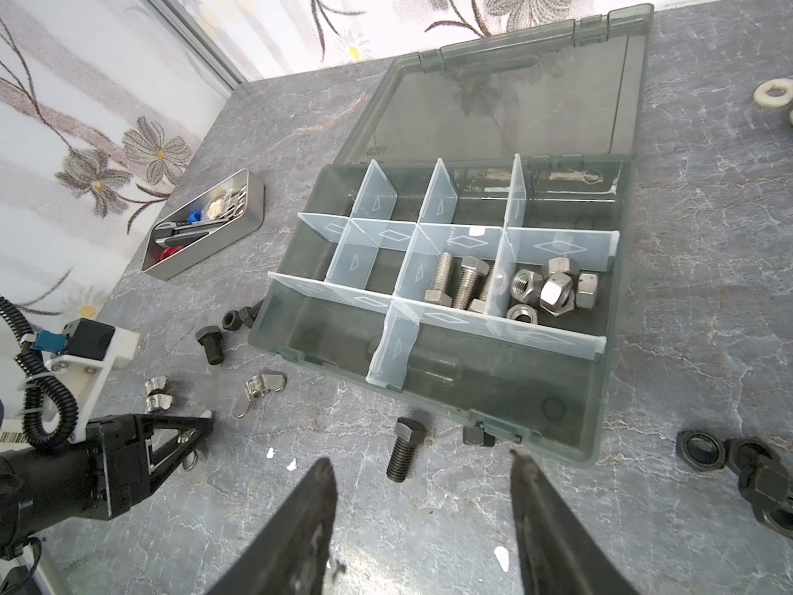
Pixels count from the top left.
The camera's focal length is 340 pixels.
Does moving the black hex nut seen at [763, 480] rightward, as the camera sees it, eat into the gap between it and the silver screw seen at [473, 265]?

no

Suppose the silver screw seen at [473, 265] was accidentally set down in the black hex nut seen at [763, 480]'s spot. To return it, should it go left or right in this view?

left

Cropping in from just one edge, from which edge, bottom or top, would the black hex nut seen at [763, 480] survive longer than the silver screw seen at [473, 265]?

top

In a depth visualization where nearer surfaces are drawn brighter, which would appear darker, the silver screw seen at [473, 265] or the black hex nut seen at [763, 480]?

the silver screw

